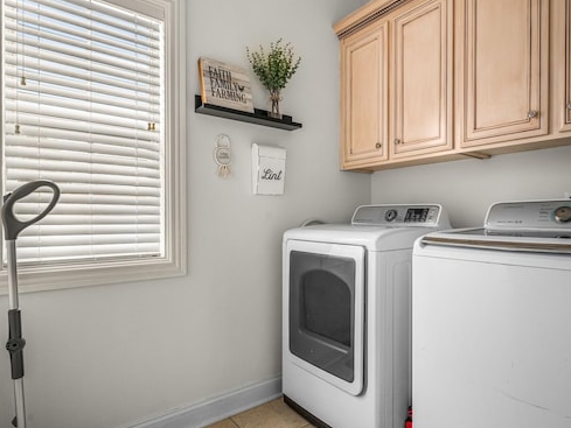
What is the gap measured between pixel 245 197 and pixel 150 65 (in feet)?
2.75

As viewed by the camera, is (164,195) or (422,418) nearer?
(422,418)

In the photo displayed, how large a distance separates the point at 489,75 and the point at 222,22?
4.79ft

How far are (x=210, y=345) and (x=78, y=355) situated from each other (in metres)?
0.63

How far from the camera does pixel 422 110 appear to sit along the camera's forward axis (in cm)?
203

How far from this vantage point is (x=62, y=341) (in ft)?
5.54

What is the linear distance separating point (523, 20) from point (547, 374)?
1495 mm

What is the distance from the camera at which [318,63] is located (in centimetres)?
249

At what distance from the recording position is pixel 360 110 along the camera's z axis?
243 centimetres

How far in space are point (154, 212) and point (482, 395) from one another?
166 centimetres

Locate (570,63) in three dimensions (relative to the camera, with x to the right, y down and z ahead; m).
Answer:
(1.20, -0.63, 1.45)

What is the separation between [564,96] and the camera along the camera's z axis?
147cm

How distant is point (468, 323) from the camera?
51.3 inches

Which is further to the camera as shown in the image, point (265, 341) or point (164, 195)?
point (265, 341)

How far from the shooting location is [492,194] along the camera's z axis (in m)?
2.04

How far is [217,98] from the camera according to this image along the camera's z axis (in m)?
1.99

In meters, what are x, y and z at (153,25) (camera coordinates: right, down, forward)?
(-0.66, -0.96, 1.93)

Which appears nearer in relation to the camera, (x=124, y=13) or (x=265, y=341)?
(x=124, y=13)

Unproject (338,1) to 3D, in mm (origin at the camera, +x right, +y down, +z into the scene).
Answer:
(381, -1513, 2600)

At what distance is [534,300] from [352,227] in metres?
1.01

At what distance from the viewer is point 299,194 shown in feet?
7.92

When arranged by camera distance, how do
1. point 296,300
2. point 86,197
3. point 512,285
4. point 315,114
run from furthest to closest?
point 315,114 → point 296,300 → point 86,197 → point 512,285

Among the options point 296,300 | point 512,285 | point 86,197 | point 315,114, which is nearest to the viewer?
point 512,285
